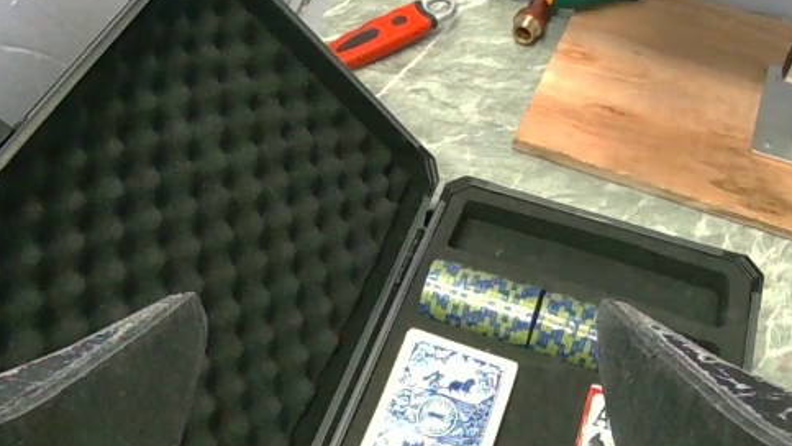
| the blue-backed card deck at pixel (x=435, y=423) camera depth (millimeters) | 380 |
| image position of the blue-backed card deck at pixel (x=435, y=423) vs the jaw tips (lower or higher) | lower |
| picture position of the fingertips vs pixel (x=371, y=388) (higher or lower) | higher |
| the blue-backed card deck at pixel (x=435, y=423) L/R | right |
